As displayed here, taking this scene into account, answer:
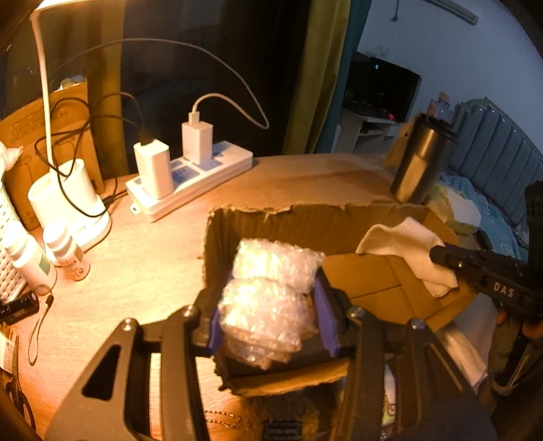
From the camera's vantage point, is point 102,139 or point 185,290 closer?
point 185,290

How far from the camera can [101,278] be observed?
0.506 ft

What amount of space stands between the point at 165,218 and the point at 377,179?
38.4 cm

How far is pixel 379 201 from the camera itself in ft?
0.63

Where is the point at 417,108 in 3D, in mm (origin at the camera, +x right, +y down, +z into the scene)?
(1300, -994, 1347)

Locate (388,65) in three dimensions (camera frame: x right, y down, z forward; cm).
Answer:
(93.0, -122.5, 112.7)

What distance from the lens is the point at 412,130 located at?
0.27 m

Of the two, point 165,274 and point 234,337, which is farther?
point 165,274

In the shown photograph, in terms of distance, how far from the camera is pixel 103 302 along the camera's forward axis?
139 millimetres

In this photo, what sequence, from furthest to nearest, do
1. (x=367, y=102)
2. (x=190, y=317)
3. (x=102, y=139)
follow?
(x=367, y=102), (x=102, y=139), (x=190, y=317)

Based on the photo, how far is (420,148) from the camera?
26.2 cm

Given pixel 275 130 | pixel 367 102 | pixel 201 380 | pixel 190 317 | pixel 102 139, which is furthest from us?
pixel 367 102

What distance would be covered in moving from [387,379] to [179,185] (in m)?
0.29

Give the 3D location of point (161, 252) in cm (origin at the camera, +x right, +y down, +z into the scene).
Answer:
(-11.3, 3.4, 19.5)

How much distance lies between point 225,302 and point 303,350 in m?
0.10

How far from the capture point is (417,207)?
0.21m

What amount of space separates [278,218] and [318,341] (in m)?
0.11

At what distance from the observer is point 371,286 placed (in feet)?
0.65

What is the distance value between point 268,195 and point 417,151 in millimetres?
255

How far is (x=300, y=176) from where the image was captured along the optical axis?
1.129ft

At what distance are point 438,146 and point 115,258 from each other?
1.499 ft

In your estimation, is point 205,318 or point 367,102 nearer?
point 205,318

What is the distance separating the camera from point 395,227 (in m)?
0.19
